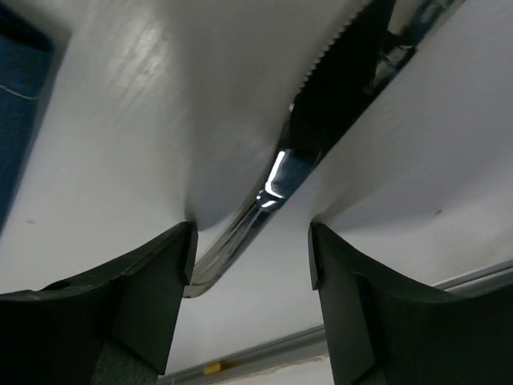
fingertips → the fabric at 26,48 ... 0.10 meters
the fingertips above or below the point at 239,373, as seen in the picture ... above
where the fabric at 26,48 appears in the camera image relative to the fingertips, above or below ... above
